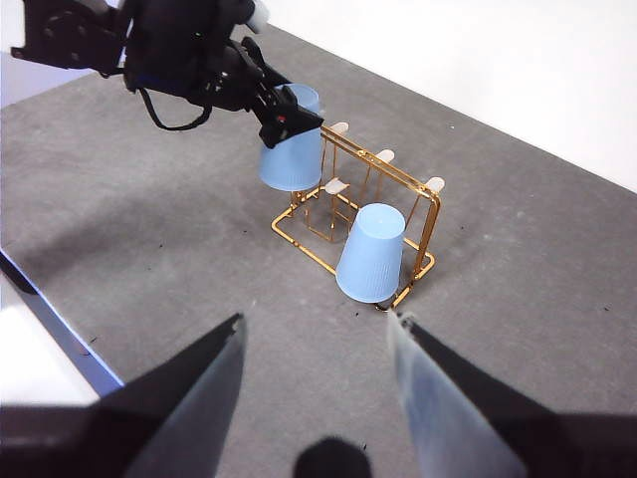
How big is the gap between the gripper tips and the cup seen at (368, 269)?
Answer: 38.9 cm
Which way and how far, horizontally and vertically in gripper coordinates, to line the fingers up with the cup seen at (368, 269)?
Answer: 5.0 cm right and 15.0 cm down
